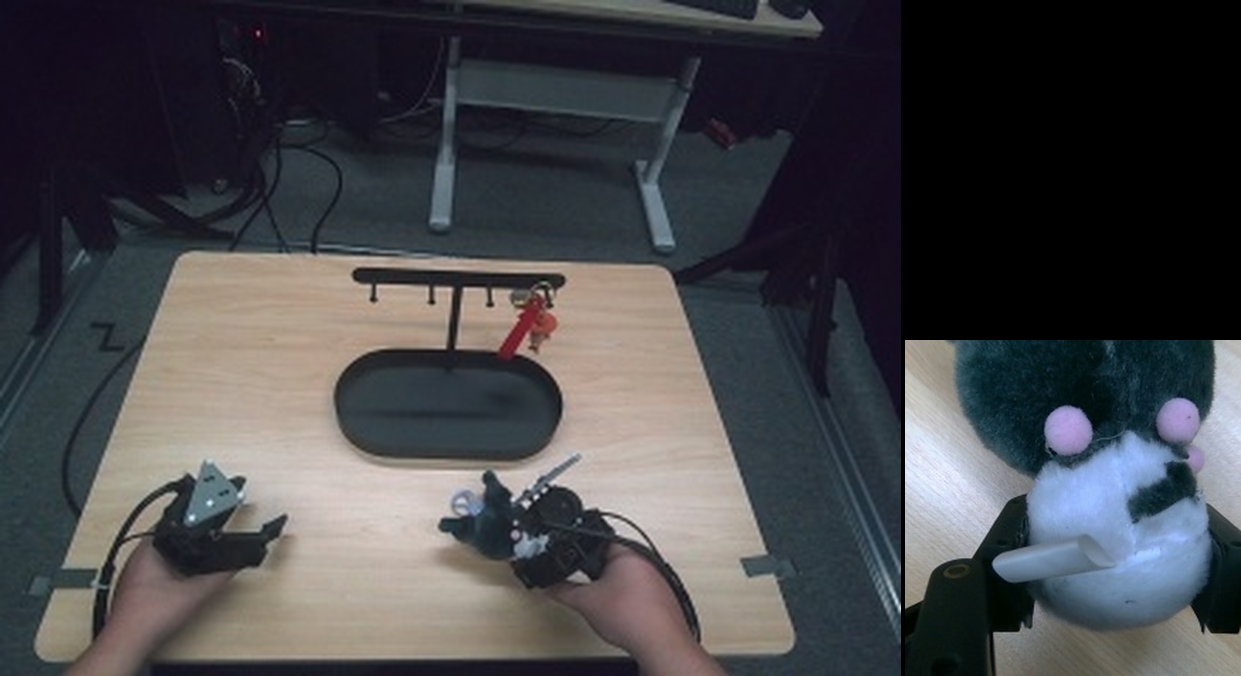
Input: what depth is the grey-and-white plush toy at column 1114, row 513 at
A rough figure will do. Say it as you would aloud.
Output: Fifty-nine millimetres
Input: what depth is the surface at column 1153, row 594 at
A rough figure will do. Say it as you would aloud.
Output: Sixty-two millimetres
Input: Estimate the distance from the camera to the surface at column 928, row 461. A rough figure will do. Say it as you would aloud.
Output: One hundred twenty-nine millimetres
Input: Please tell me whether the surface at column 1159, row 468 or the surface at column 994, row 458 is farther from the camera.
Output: The surface at column 994, row 458
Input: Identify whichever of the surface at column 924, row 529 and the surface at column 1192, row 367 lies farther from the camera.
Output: The surface at column 924, row 529
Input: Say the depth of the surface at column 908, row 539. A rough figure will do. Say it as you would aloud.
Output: One hundred thirty millimetres
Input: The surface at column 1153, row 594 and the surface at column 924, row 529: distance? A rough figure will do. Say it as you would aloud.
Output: One hundred four millimetres
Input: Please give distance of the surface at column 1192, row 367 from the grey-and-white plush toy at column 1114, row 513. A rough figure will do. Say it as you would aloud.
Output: Thirty-six millimetres
